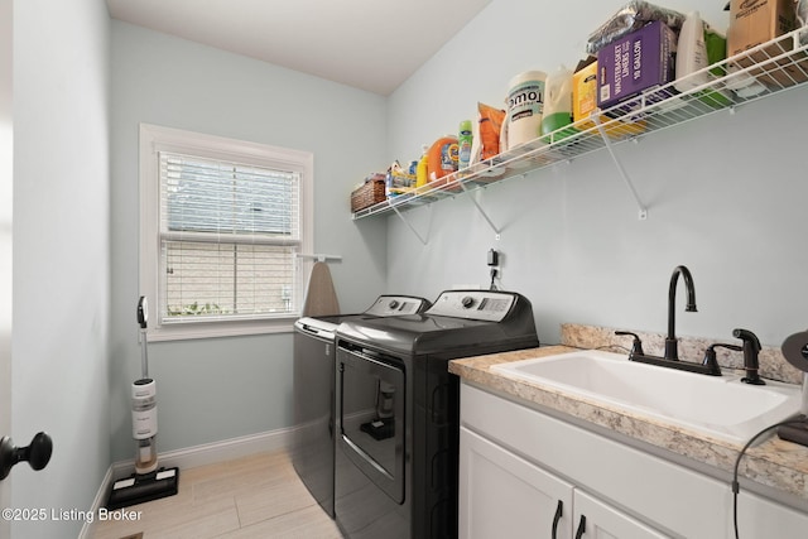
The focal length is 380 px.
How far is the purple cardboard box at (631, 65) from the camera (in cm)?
105.7
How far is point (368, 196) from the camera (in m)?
2.672
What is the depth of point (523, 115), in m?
1.443
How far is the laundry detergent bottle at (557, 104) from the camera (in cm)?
134.0
